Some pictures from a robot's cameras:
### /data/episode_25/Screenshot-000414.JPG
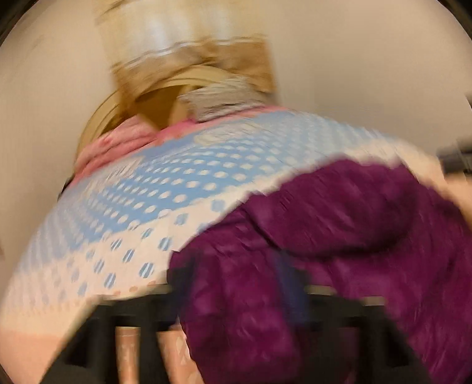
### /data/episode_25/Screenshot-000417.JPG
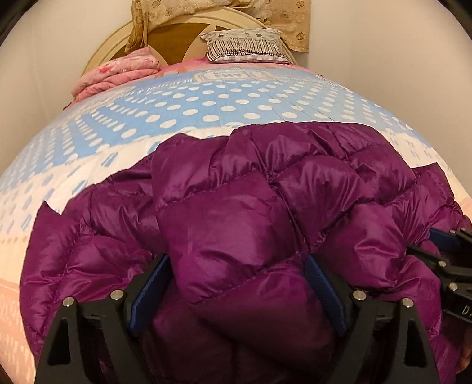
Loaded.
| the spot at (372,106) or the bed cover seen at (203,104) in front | The bed cover seen at (203,104) |
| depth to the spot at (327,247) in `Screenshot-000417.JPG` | 9.5cm |
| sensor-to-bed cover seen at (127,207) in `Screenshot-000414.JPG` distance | 43.8cm |
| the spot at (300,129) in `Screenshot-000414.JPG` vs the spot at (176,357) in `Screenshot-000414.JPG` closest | The spot at (176,357) in `Screenshot-000414.JPG` |
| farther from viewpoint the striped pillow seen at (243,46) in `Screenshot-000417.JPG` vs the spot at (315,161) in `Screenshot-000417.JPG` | The striped pillow seen at (243,46) in `Screenshot-000417.JPG` |
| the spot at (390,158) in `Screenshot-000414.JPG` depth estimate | 39.2cm |
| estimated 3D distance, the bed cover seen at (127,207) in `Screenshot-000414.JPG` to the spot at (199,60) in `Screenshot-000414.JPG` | 138.8cm |
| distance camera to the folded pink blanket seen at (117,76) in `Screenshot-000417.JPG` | 76.6cm |
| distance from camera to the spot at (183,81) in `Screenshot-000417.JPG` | 55.8cm |
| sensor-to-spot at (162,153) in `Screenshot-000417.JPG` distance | 12.5cm |
